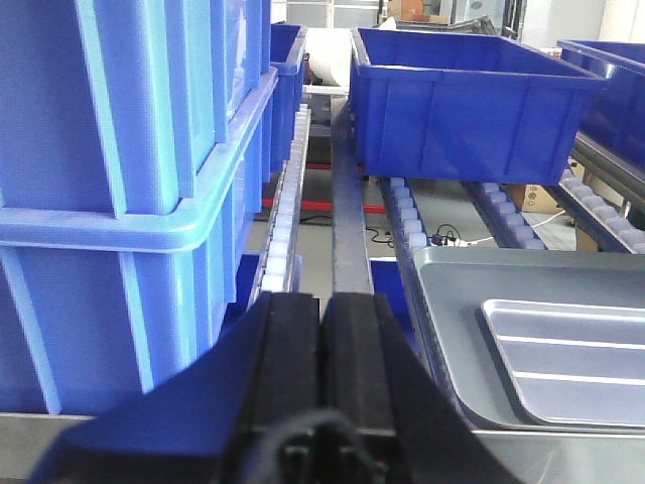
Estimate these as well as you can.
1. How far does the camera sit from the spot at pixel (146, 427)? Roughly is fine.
0.06 metres
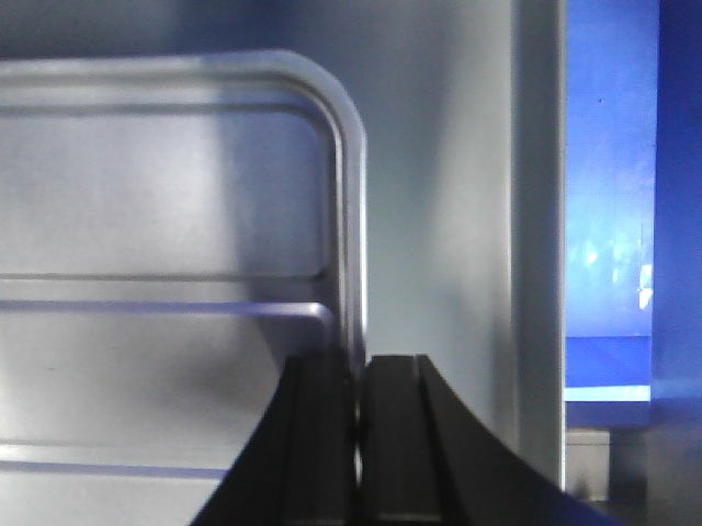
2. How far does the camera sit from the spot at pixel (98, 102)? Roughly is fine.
0.11 metres
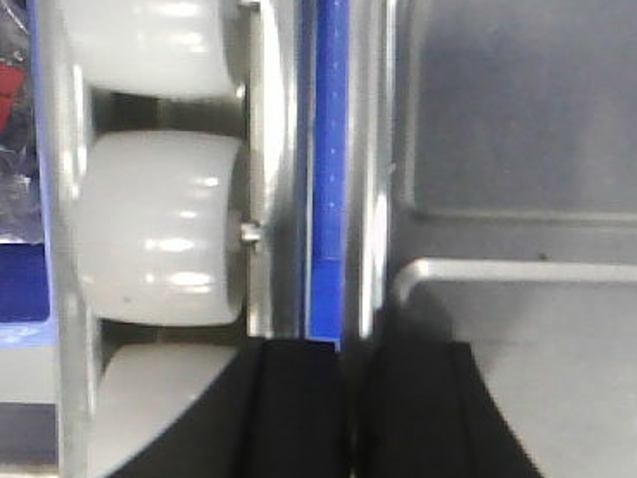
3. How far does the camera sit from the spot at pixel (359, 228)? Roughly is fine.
0.12 metres
